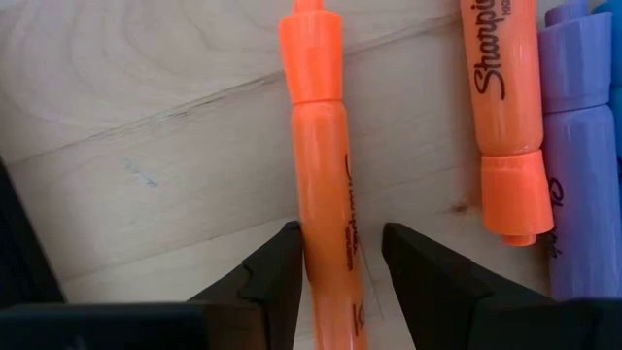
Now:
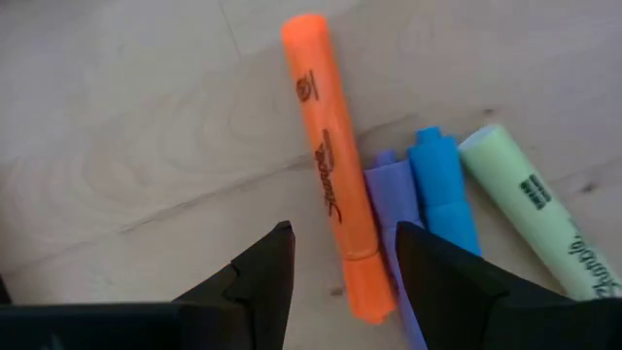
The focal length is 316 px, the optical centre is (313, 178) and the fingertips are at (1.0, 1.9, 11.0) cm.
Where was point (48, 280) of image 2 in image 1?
[68, 176]
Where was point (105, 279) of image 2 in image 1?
[147, 176]
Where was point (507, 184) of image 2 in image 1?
out of view
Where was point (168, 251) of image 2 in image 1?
[242, 142]
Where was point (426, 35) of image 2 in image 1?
out of view
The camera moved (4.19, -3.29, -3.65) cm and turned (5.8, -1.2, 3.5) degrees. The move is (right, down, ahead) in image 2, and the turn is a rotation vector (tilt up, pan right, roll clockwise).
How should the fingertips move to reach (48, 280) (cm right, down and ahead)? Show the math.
Match in image 1: (68, 176)
Lens distortion: small
With the camera's turn undone = (68, 176) rotated by (-5.8, 1.2, -3.5) degrees = (78, 223)
Shift in y = 223 − 280 = -57 px
Pixels from centre = 223 − 178 = 45 px
Depth = (focal length × move down − pixels from centre × move ahead) ÷ shift = (316 × (-3.29) − 45 × (-3.65)) ÷ (-57) = (-1039.64 − (-164.25)) ÷ (-57) = -875.39 ÷ (-57) = 15.4 cm
Right of the camera ≈ -13.1 cm
Down from the camera ≈ 5.1 cm
From the fingertips = (right, down, depth) − fingertips = (-13.1, 5.1, 15.4) − (1.0, 1.9, 11.0) = (-14.1, 3.2, 4.4) cm
Between the fingers? no
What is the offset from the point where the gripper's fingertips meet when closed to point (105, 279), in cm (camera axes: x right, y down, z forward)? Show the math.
Match in image 1: (147, 176)
Lens distortion: small
With the camera's turn undone = (147, 176) rotated by (-5.8, 1.2, -3.5) degrees = (156, 218)
Shift in y = 218 − 279 = -61 px
Pixels from centre = 218 − 178 = 40 px
Depth = (focal length × move down − pixels from centre × move ahead) ÷ shift = (316 × (-3.29) − 40 × (-3.65)) ÷ (-61) = (-1039.64 − (-146)) ÷ (-61) = -893.64 ÷ (-61) = 14.6 cm
Right of the camera ≈ -9.7 cm
Down from the camera ≈ 4.8 cm
From the fingertips = (right, down, depth) − fingertips = (-9.7, 4.8, 14.6) − (1.0, 1.9, 11.0) = (-10.7, 2.9, 3.6) cm
Between the fingers? no
